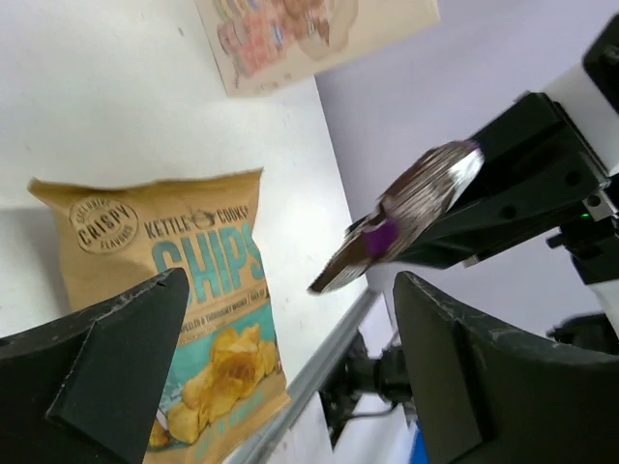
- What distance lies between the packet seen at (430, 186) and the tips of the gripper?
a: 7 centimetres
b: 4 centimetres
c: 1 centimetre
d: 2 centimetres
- a
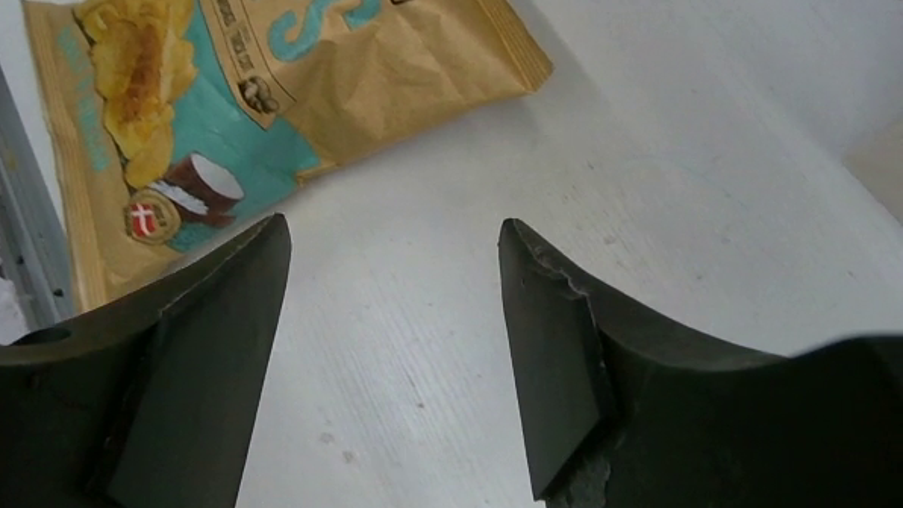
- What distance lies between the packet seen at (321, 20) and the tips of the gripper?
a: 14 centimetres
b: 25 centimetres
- a
